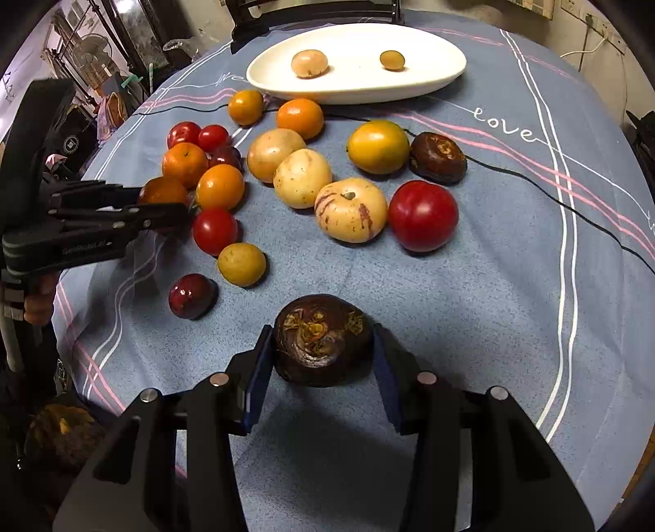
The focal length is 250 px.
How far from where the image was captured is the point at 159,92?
33.8 centimetres

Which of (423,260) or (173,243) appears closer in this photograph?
(423,260)

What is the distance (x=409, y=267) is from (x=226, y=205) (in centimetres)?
12.9

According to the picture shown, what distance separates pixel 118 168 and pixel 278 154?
1.032ft

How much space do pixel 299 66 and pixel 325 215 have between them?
0.213 metres

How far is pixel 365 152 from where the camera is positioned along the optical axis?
5.75 inches

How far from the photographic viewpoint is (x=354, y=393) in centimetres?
11.7

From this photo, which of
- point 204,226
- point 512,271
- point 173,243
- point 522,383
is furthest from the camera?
point 173,243

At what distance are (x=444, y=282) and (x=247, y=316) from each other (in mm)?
116

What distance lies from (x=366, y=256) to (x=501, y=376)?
10.6 centimetres

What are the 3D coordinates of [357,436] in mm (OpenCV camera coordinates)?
(17, 87, 107)

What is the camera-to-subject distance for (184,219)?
0.168 m

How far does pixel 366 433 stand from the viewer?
0.107m

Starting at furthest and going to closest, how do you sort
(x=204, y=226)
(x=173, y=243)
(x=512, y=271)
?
(x=173, y=243) > (x=204, y=226) > (x=512, y=271)

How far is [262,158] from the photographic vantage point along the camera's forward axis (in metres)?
0.161

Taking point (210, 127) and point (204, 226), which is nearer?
point (204, 226)

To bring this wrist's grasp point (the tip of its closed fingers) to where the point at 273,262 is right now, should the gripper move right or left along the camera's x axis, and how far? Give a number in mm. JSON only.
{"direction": "left", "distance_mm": 33}

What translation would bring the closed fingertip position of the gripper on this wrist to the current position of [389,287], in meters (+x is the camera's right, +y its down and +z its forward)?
(0.034, -0.025, 0.006)

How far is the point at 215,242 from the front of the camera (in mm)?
150

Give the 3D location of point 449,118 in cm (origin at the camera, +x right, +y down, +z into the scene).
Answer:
(11.1, -13.2, 17.4)

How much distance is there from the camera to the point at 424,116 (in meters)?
0.180

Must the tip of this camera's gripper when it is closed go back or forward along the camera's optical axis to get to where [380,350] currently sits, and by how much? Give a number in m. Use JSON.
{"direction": "back", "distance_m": 0.031}

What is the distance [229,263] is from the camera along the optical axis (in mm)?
137

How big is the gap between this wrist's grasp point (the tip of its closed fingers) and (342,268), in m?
0.040

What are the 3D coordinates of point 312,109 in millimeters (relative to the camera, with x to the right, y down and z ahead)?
(-10, -125, 171)

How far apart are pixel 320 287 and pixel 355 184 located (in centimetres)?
6.2

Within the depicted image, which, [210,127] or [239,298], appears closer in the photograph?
[239,298]
